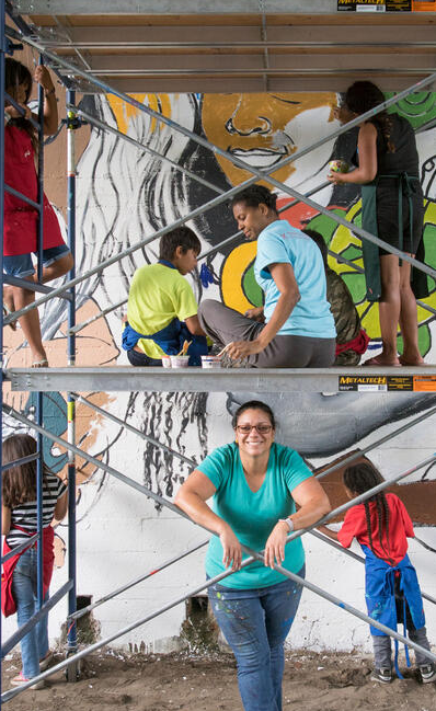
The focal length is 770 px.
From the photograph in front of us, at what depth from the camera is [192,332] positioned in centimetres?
396

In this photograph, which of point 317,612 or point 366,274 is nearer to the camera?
point 366,274

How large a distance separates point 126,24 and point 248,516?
235cm

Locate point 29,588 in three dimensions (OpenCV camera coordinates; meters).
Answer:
(-1.06, 1.31, 4.41)

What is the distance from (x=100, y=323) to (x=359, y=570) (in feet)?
7.28

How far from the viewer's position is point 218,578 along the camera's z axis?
10.6 ft

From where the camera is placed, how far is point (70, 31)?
145 inches

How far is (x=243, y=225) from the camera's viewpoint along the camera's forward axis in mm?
3713

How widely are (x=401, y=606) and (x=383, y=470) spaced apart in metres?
0.82

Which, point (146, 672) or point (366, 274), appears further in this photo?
point (146, 672)

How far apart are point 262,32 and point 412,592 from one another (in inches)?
121

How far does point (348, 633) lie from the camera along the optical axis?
4.71m

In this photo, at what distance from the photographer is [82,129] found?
485 cm

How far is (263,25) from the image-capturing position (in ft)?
11.4

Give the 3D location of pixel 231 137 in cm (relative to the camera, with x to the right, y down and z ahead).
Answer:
(9, -138, 482)

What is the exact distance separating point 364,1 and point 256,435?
6.34 feet

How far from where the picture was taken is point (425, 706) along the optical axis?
13.3 feet

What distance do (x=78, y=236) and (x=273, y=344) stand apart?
1949 mm

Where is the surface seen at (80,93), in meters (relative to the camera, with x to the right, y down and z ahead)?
(-0.87, -1.66, 4.86)

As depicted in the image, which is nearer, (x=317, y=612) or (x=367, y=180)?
(x=367, y=180)

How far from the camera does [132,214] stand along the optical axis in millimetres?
4870
